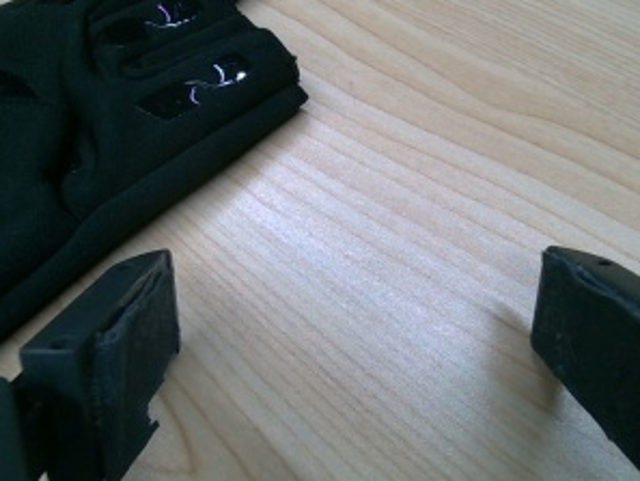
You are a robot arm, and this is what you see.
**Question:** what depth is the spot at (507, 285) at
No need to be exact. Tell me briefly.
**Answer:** 112 mm or so.

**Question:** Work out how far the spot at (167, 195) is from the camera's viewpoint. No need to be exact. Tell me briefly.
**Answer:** About 118 mm from the camera.

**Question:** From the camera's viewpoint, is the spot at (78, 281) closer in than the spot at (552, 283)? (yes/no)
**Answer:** no

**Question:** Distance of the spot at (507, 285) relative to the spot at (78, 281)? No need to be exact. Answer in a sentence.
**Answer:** My estimate is 103 mm.

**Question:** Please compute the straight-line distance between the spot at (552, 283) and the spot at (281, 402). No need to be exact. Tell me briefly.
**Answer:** roughly 58 mm

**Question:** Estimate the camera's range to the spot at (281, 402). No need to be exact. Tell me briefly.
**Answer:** Approximately 98 mm.

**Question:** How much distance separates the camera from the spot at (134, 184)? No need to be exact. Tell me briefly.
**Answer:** Roughly 115 mm from the viewpoint.

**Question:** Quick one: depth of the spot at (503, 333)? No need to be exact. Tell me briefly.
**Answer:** Maybe 107 mm.

